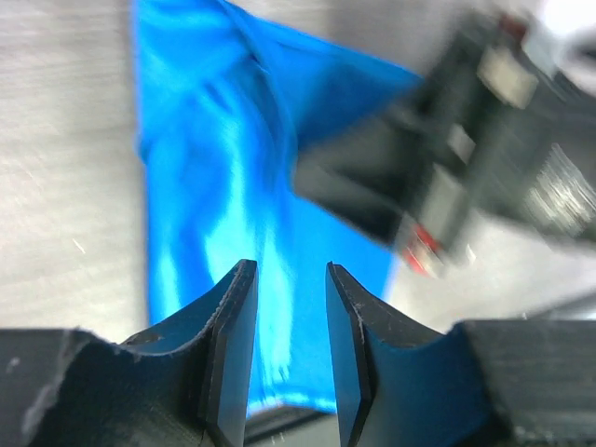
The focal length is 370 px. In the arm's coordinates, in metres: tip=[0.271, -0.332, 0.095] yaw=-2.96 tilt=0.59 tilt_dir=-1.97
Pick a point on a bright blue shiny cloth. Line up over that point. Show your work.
Bright blue shiny cloth: at (238, 88)
Going straight down, the gripper lands at: (247, 209)
Offset right in the picture ≈ -0.001 m
Offset up in the picture ≈ 0.067 m
Picture right, in the arm's axes = (cos(yaw), sin(yaw)) = (cos(-2.96), sin(-2.96)) = (-0.984, -0.181)
Picture up, in the arm's axes = (-sin(yaw), cos(yaw)) = (0.181, -0.984)
Move = offset right × picture right + offset up × picture up = -0.001 × (-0.984, -0.181) + 0.067 × (0.181, -0.984) = (0.013, -0.066) m
Target = tip + move = (0.271, -0.332) + (0.013, -0.066) = (0.284, -0.398) m
Length of the move = √(0.013² + (-0.066)²) = 0.067 m
Lined up before moving (within 0.02 m)? 0.067 ≥ 0.02, so no
